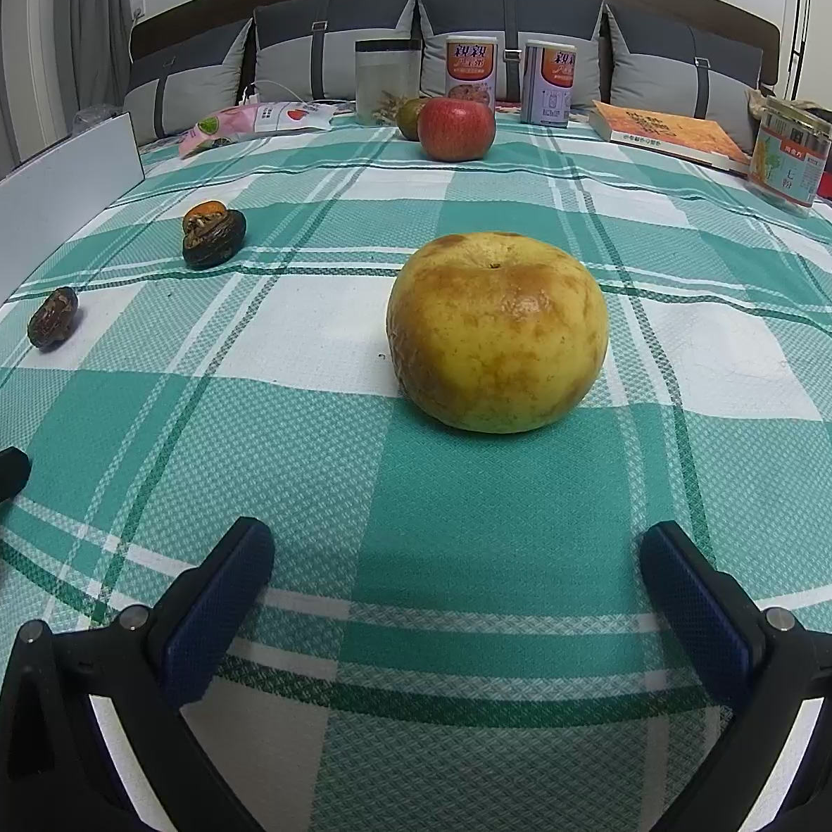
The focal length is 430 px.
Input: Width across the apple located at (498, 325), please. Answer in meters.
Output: My estimate is 0.060 m.
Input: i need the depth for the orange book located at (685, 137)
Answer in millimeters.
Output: The camera is 424 mm from the orange book located at (685, 137).
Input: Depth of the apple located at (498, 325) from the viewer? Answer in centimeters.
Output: The apple located at (498, 325) sits about 10.1 cm away.
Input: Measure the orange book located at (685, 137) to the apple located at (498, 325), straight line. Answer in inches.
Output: Around 21.2 in, point to point.
